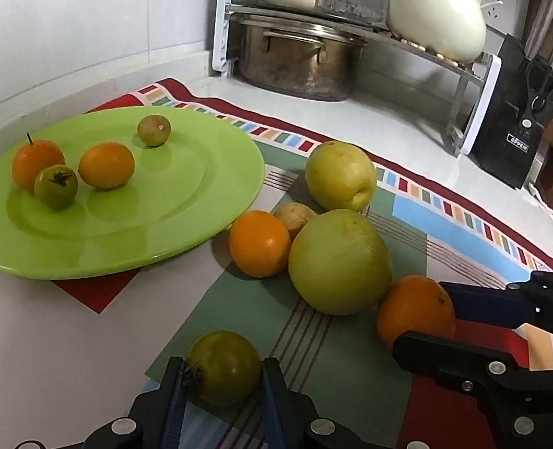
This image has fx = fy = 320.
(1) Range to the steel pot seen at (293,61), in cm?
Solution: 41.5cm
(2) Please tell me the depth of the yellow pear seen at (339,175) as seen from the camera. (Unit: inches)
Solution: 7.9in
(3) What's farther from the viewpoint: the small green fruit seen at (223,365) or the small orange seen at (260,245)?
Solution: the small orange
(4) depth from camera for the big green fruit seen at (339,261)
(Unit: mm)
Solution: 133mm
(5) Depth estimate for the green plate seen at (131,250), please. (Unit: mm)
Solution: 144mm
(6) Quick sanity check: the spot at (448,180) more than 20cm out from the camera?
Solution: yes
